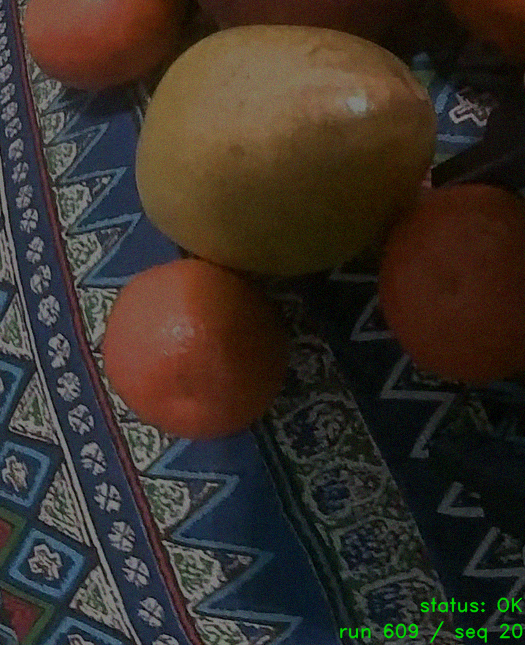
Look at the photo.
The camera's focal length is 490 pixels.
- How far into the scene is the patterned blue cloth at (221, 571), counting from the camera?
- Depth: 13.6 cm.
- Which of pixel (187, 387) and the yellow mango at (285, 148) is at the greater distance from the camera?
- Pixel (187, 387) is the farther one.
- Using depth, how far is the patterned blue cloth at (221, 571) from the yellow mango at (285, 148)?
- That's roughly 12.0 cm.
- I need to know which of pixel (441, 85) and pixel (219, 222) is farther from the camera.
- Farther: pixel (441, 85)
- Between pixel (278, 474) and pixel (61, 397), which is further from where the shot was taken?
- That would be pixel (61, 397).
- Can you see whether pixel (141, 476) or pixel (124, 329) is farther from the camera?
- My answer is pixel (141, 476).
